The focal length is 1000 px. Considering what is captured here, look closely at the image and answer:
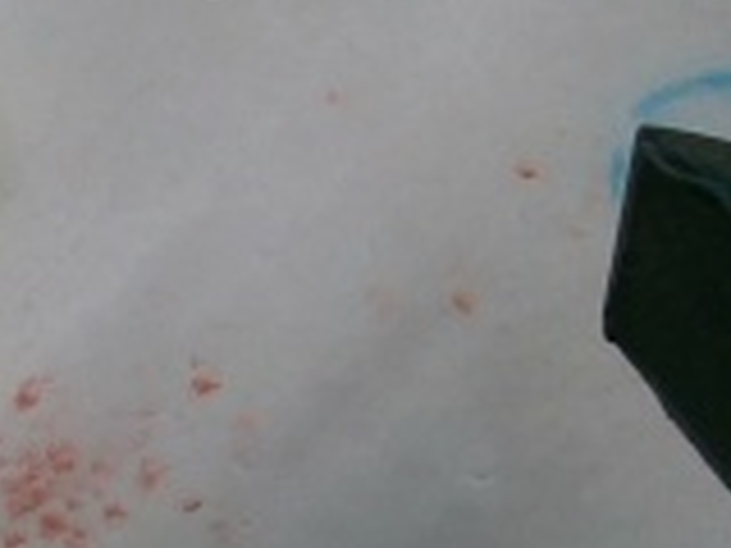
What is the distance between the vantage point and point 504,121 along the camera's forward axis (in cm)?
19.2

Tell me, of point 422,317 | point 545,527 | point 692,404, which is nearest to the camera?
point 692,404

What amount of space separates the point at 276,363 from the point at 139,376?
25mm

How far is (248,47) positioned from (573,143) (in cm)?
7.1

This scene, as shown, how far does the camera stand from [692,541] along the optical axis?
0.149 m

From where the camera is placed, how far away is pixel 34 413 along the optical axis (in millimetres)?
170

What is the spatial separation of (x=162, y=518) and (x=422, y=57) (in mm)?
104

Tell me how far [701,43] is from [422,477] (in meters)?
0.100

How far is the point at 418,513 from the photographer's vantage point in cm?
15.5

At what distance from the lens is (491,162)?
18.8cm

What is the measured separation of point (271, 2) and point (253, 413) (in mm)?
97

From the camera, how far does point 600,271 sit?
173mm

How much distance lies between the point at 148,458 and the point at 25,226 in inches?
2.32

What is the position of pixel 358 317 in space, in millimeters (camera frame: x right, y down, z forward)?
(-2, 7, 174)

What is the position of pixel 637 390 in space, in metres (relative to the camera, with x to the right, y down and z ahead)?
(0.041, 0.018, 0.162)

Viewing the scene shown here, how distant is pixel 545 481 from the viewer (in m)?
0.156

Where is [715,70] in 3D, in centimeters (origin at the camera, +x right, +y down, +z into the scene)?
(6.3, -3.7, 19.2)

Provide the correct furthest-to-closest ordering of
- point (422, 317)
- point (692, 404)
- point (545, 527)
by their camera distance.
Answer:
point (422, 317) → point (545, 527) → point (692, 404)

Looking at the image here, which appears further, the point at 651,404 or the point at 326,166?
the point at 326,166

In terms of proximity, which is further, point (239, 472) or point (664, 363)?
point (239, 472)

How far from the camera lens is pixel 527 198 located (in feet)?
0.598

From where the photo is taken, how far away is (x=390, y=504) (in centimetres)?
15.6
